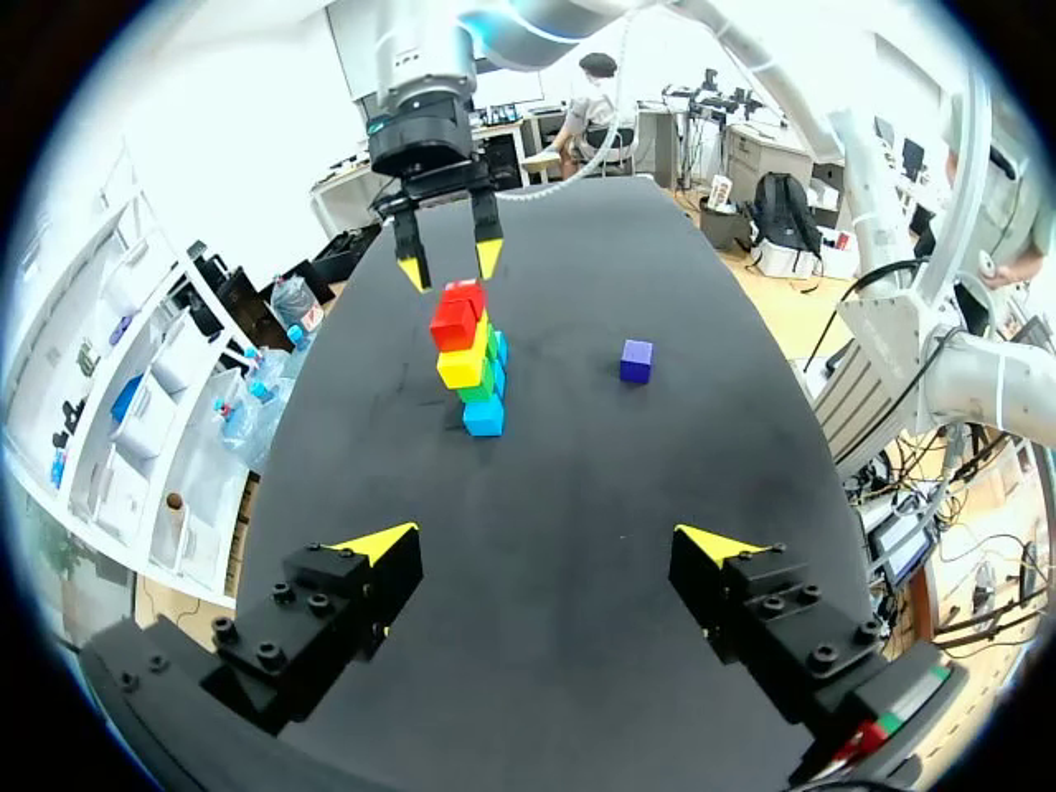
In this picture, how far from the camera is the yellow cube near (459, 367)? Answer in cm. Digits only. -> 28.2
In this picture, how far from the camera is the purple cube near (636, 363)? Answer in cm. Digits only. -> 33.1
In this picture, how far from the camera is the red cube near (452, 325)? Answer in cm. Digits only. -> 26.6
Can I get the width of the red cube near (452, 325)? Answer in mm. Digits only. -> 38
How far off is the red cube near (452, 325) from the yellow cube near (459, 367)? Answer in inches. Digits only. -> 1.4
